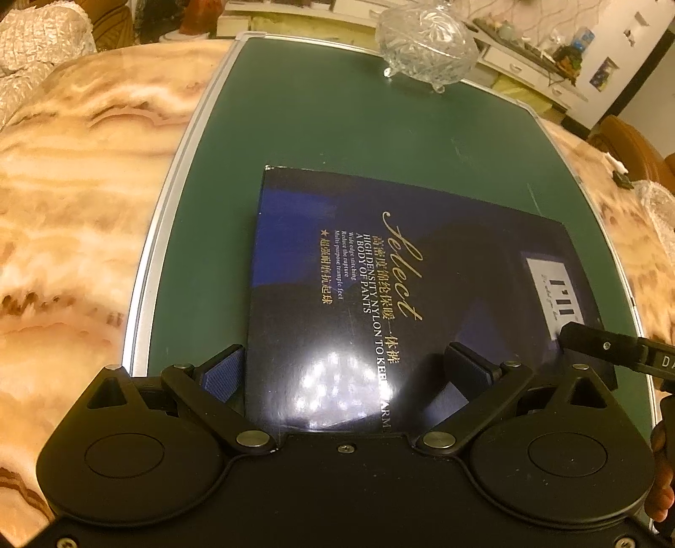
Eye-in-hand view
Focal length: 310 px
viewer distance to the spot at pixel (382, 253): 168 millimeters.
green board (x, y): (316, 127)
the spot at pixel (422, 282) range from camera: 166 millimeters.
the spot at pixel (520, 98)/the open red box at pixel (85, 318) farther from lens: Open red box not visible.
